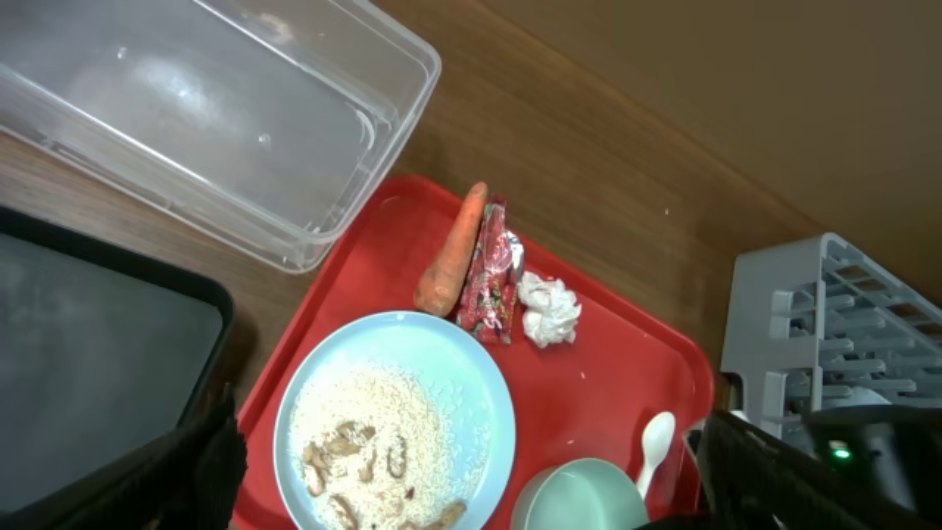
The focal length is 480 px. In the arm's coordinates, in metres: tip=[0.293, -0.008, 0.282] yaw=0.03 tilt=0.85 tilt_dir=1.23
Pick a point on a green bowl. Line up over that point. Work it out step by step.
Green bowl: at (580, 495)
Spot straight below the gripper: (316, 426)
Error right in the image: about 0.226 m
Error up in the image: about -0.055 m
Image right, in the arm's axes = (cos(yaw), sin(yaw)) = (cos(0.03), sin(0.03)) = (1.000, 0.030)
Image up, in the arm's axes = (-sin(yaw), cos(yaw)) = (-0.030, 1.000)
Move = error right * image right + error up * image up = 0.226 * (1.000, 0.030) + (-0.055) * (-0.030, 1.000) = (0.228, -0.048) m
New position = tip + move = (0.293, -0.008) + (0.228, -0.048) = (0.521, -0.056) m
Length of the move = sqrt(0.228^2 + (-0.048)^2) = 0.233 m
Lined up before moving (within 0.02 m)? 0.233 >= 0.02, so no
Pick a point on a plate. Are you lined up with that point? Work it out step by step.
Plate: at (409, 340)
Spot straight below the gripper: (316, 426)
Error right in the image: about 0.067 m
Error up in the image: about 0.068 m
Image right, in the arm's axes = (cos(yaw), sin(yaw)) = (cos(0.03), sin(0.03)) = (1.000, 0.030)
Image up, in the arm's axes = (-sin(yaw), cos(yaw)) = (-0.030, 1.000)
Move = error right * image right + error up * image up = 0.067 * (1.000, 0.030) + 0.068 * (-0.030, 1.000) = (0.065, 0.070) m
New position = tip + move = (0.293, -0.008) + (0.065, 0.070) = (0.358, 0.062) m
Length of the move = sqrt(0.065^2 + 0.070^2) = 0.096 m
Lined up (within 0.02 m)? 0.096 >= 0.02, so no
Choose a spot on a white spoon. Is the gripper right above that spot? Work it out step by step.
White spoon: at (658, 432)
Spot straight below the gripper: (316, 426)
Error right in the image: about 0.319 m
Error up in the image: about -0.003 m
Image right, in the arm's axes = (cos(yaw), sin(yaw)) = (cos(0.03), sin(0.03)) = (1.000, 0.030)
Image up, in the arm's axes = (-sin(yaw), cos(yaw)) = (-0.030, 1.000)
Move = error right * image right + error up * image up = 0.319 * (1.000, 0.030) + (-0.003) * (-0.030, 1.000) = (0.319, 0.007) m
New position = tip + move = (0.293, -0.008) + (0.319, 0.007) = (0.612, -0.001) m
Length of the move = sqrt(0.319^2 + 0.007^2) = 0.319 m
Lined up (within 0.02 m)? 0.319 >= 0.02, so no
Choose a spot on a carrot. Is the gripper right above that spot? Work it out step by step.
Carrot: at (436, 296)
Spot straight below the gripper: (316, 426)
Error right in the image: about 0.080 m
Error up in the image: about 0.101 m
Image right, in the arm's axes = (cos(yaw), sin(yaw)) = (cos(0.03), sin(0.03)) = (1.000, 0.030)
Image up, in the arm's axes = (-sin(yaw), cos(yaw)) = (-0.030, 1.000)
Move = error right * image right + error up * image up = 0.080 * (1.000, 0.030) + 0.101 * (-0.030, 1.000) = (0.077, 0.103) m
New position = tip + move = (0.293, -0.008) + (0.077, 0.103) = (0.370, 0.095) m
Length of the move = sqrt(0.077^2 + 0.103^2) = 0.129 m
Lined up (within 0.02 m)? 0.129 >= 0.02, so no
